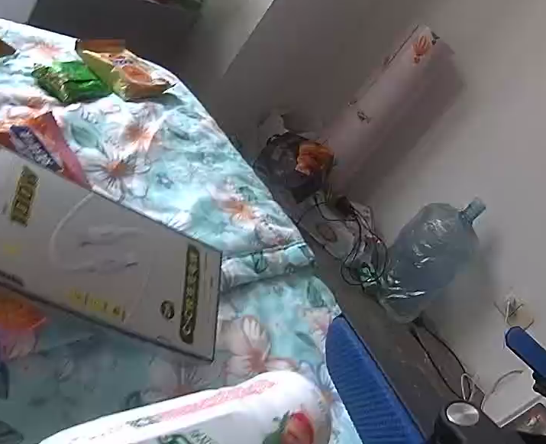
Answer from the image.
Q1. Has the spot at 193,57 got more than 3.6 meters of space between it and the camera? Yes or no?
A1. No

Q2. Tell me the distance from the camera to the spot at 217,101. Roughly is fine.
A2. 1.6 meters

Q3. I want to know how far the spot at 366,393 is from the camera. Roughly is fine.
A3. 0.1 meters

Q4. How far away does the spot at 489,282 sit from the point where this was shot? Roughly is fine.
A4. 1.7 meters

